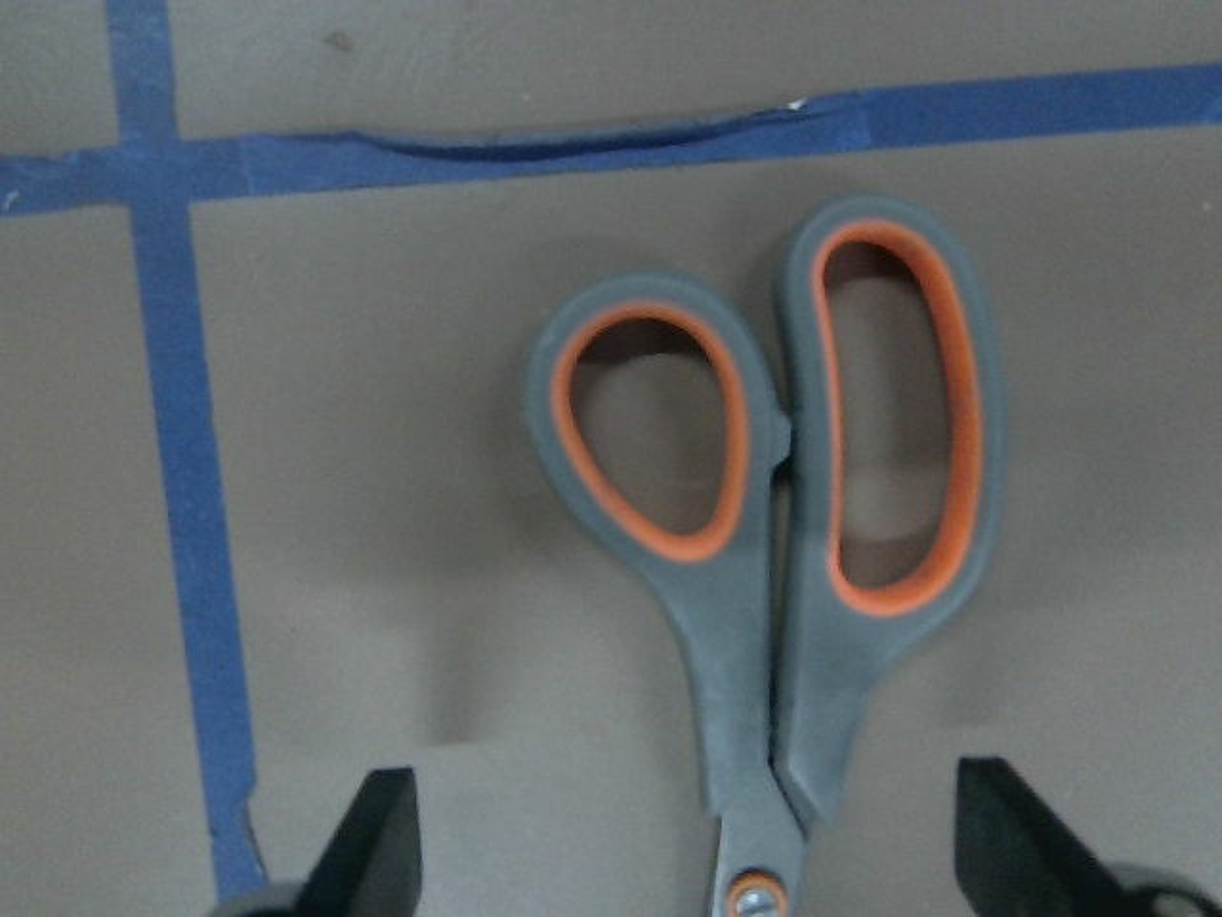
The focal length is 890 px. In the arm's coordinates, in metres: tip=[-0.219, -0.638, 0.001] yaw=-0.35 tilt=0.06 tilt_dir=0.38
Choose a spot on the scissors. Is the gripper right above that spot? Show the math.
Scissors: pixel (778, 717)
Going straight down, the gripper lands at: (680, 779)
Offset right in the picture: about 0.016 m
Offset up in the picture: about 0.014 m
Picture right, in the arm's axes = (cos(yaw), sin(yaw)) = (cos(-0.35), sin(-0.35)) = (0.939, -0.343)
Picture up, in the arm's axes = (-sin(yaw), cos(yaw)) = (0.343, 0.939)
Move = offset right * picture right + offset up * picture up = 0.016 * (0.939, -0.343) + 0.014 * (0.343, 0.939) = (0.020, 0.008) m
New position = tip + move = (-0.219, -0.638) + (0.020, 0.008) = (-0.199, -0.630) m
Length of the move = sqrt(0.020^2 + 0.008^2) = 0.022 m
Lined up (within 0.02 m)? 0.022 >= 0.02, so no
